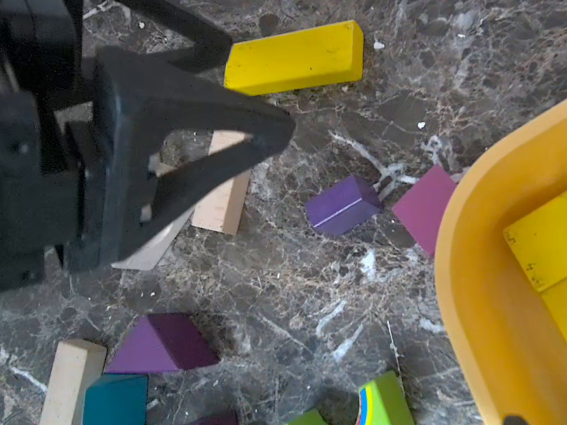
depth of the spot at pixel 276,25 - 29.2 centimetres
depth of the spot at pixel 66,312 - 35.3 centimetres
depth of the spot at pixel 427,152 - 22.0 centimetres
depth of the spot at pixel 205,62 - 21.2 centimetres
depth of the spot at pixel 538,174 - 16.1 centimetres
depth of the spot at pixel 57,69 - 13.4 centimetres
